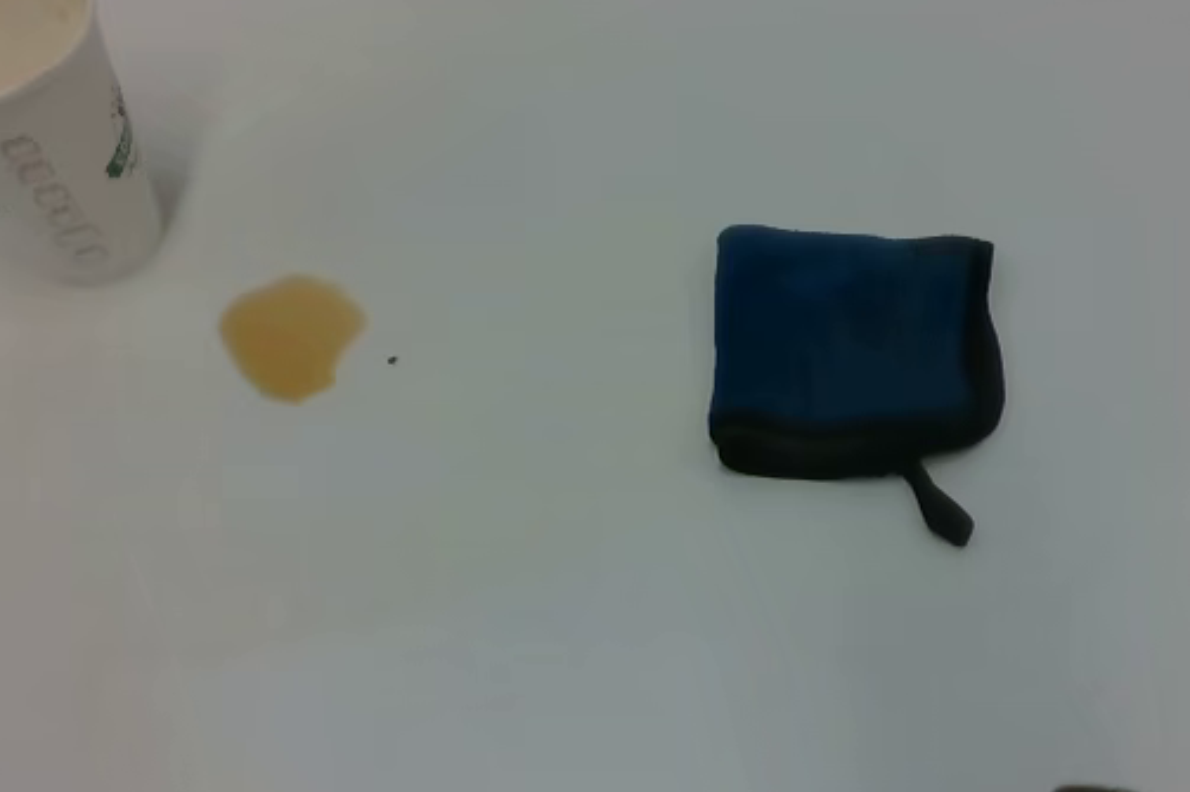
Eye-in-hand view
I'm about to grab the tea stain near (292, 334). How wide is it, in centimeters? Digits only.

5.7

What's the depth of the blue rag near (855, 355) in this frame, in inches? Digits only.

22.4

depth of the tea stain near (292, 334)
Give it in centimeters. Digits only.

61.5

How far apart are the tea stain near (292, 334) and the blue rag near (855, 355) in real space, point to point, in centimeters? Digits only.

23.9

